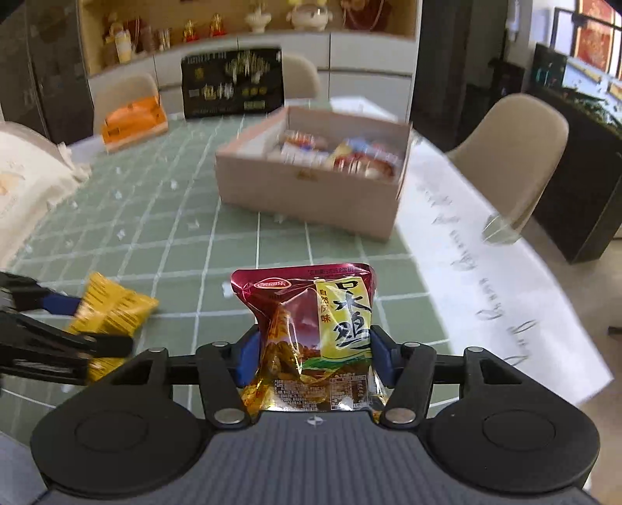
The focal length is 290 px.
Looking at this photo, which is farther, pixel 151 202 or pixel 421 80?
pixel 421 80

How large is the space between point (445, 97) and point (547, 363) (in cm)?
320.9

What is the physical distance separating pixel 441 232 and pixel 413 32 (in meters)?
1.327

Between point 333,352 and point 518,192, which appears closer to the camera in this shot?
point 333,352

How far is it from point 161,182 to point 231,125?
0.229 meters

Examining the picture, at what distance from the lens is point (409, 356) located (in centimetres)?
8.9

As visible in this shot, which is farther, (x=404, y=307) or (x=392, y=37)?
(x=392, y=37)

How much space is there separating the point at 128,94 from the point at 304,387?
1.476 meters

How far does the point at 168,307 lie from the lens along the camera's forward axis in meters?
0.230

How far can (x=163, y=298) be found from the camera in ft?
0.777

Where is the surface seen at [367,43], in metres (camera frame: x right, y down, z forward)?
(0.248, -1.023, 1.050)

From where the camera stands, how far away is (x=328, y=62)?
1.111 m

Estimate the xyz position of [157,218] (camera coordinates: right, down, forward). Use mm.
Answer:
(-195, -55, 319)

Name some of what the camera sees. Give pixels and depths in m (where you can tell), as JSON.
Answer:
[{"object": "white runner", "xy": [466, 232], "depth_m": 0.296}, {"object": "cream cloth bag", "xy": [28, 182]}]

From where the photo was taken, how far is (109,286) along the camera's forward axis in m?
0.212

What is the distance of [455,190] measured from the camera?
348 millimetres

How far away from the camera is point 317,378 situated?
11.8 centimetres

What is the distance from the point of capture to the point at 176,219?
0.316 meters
